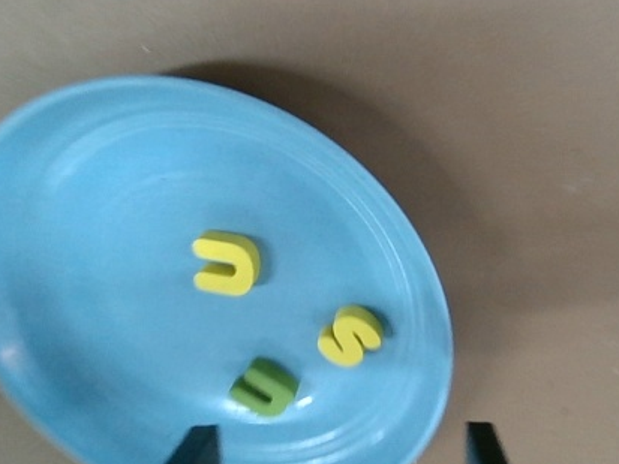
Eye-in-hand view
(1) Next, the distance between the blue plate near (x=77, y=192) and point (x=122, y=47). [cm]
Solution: 5.9
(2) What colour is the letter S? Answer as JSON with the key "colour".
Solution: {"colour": "yellow"}
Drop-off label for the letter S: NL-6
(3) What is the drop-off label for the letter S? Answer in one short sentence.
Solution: The drop-off label for the letter S is NL-6.
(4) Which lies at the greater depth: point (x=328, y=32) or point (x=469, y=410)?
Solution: point (x=469, y=410)
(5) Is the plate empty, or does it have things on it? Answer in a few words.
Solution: It has things on it
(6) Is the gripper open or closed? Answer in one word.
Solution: Open
